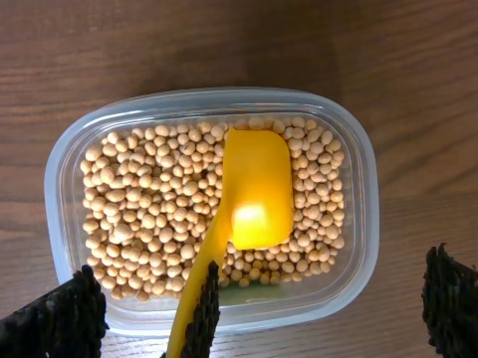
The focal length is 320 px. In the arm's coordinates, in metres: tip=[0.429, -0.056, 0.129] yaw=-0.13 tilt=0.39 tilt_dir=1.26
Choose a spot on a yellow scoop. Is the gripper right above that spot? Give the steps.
Yellow scoop: pixel (253, 217)
Going straight down, the gripper lands at: (244, 243)
Gap right in the picture ~ 0.003 m
Gap up in the picture ~ 0.014 m
Picture right, in the arm's axes = (cos(yaw), sin(yaw)) = (cos(-0.13), sin(-0.13)) = (0.992, -0.130)
Picture up, in the arm's axes = (-sin(yaw), cos(yaw)) = (0.130, 0.992)
Move = gap right * picture right + gap up * picture up = 0.003 * (0.992, -0.130) + 0.014 * (0.130, 0.992) = (0.005, 0.013) m
New position = tip + move = (0.429, -0.056) + (0.005, 0.013) = (0.434, -0.043) m
Distance to move = sqrt(0.005**2 + 0.013**2) = 0.014 m
Lined up (within 0.02 m)? 0.014 < 0.02, so yes
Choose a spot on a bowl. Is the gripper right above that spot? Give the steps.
Bowl: pixel (260, 307)
Going straight down, the gripper lands at: (244, 243)
Gap right in the picture ~ 0.008 m
Gap up in the picture ~ -0.036 m
Picture right, in the arm's axes = (cos(yaw), sin(yaw)) = (cos(-0.13), sin(-0.13)) = (0.992, -0.130)
Picture up, in the arm's axes = (-sin(yaw), cos(yaw)) = (0.130, 0.992)
Move = gap right * picture right + gap up * picture up = 0.008 * (0.992, -0.130) + (-0.036) * (0.130, 0.992) = (0.003, -0.037) m
New position = tip + move = (0.429, -0.056) + (0.003, -0.037) = (0.432, -0.093) m
Distance to move = sqrt(0.003**2 + (-0.037)**2) = 0.037 m
Lined up (within 0.02 m)? 0.037 >= 0.02, so no
